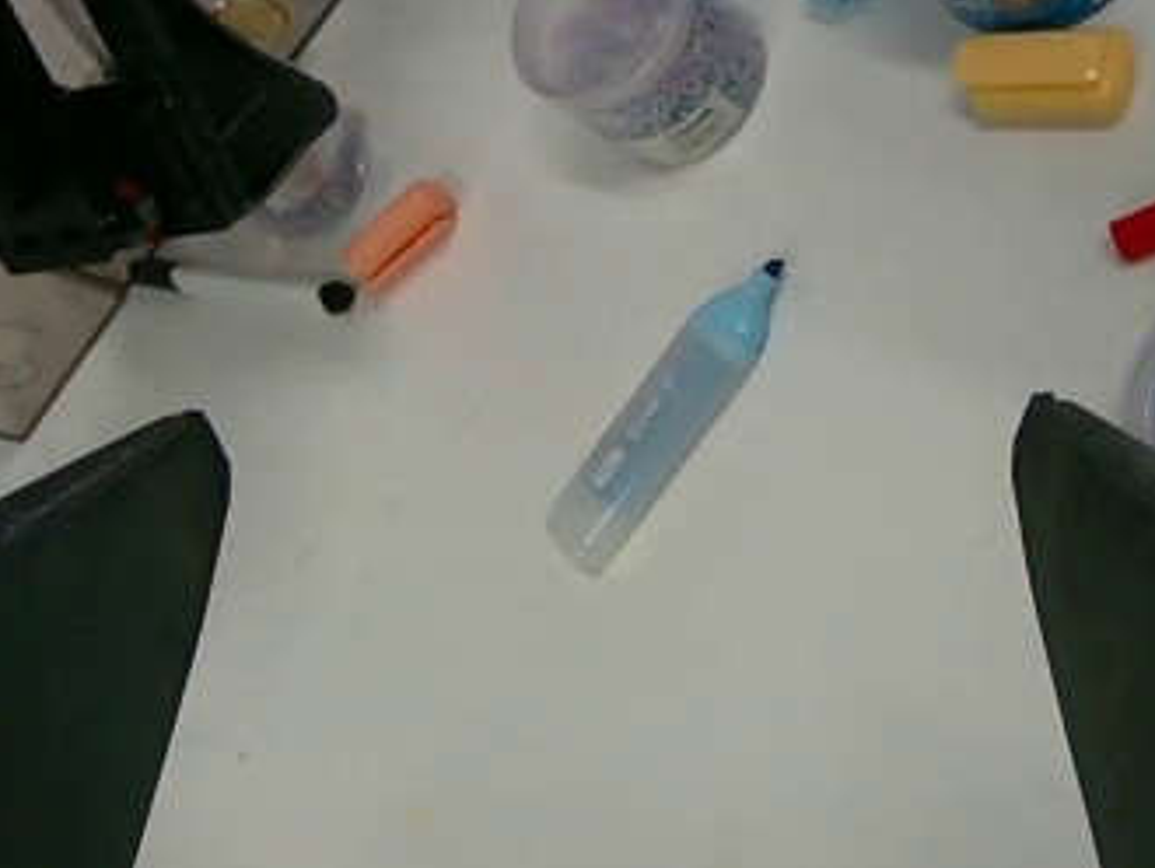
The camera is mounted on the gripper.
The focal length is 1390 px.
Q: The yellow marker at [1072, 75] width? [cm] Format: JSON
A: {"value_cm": 2.4}
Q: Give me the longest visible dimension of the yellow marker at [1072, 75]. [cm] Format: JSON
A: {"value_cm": 4.5}
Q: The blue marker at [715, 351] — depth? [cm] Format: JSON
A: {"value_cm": 38.9}
